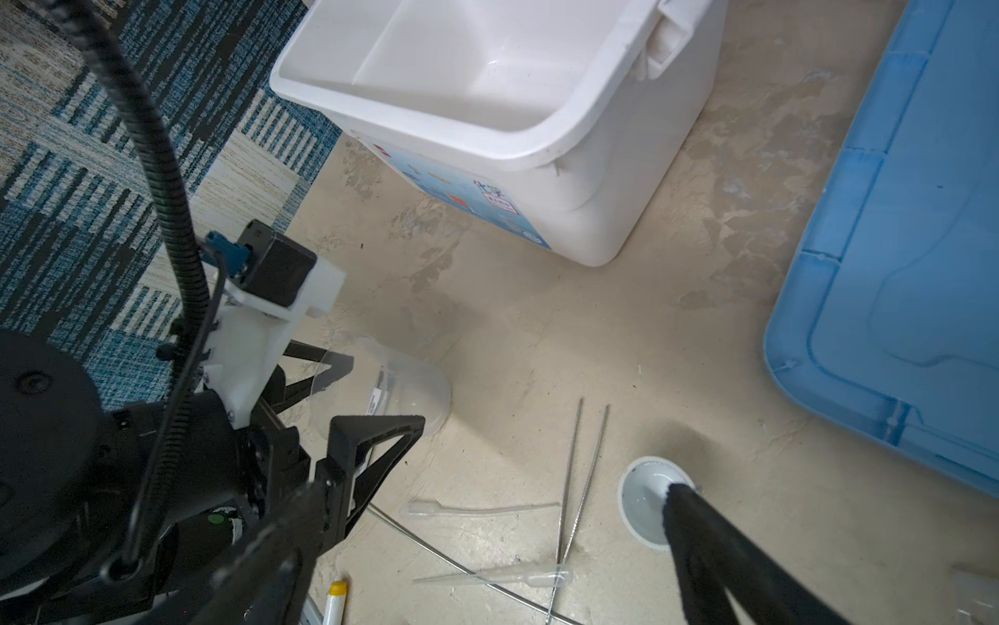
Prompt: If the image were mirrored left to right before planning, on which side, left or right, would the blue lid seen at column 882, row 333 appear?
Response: Left

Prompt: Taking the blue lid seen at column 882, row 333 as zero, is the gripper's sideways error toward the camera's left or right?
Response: Left

